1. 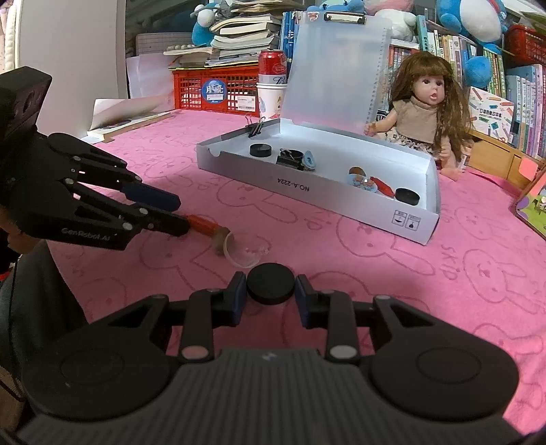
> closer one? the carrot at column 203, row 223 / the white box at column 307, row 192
The carrot sits closer.
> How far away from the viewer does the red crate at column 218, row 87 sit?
It's about 67.9 centimetres away.
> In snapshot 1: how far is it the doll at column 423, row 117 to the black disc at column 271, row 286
Roughly 45.5 centimetres.
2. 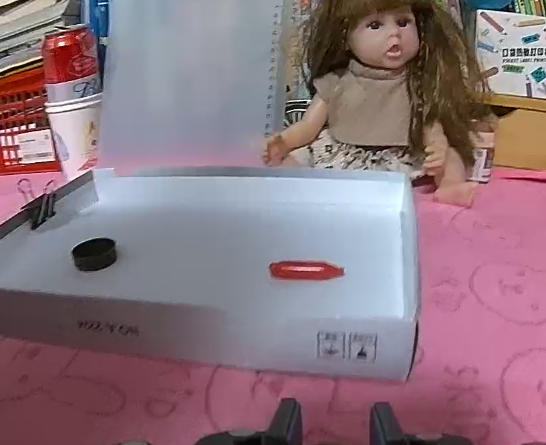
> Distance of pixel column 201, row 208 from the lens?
It's about 43.0 centimetres away.
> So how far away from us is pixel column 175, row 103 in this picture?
54.1 centimetres or so.
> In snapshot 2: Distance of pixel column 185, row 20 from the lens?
I'd say 53.3 centimetres.
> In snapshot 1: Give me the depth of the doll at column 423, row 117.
40.0 centimetres.
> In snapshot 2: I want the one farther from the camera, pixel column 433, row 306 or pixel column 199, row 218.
Pixel column 199, row 218, by depth.
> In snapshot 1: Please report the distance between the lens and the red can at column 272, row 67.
50.5 centimetres or so.
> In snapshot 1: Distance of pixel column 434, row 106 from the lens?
Estimated at 37.8 centimetres.
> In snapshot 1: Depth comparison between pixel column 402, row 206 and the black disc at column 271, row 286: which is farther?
Pixel column 402, row 206, by depth.
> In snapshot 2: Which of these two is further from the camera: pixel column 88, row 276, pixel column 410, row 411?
It would be pixel column 88, row 276.
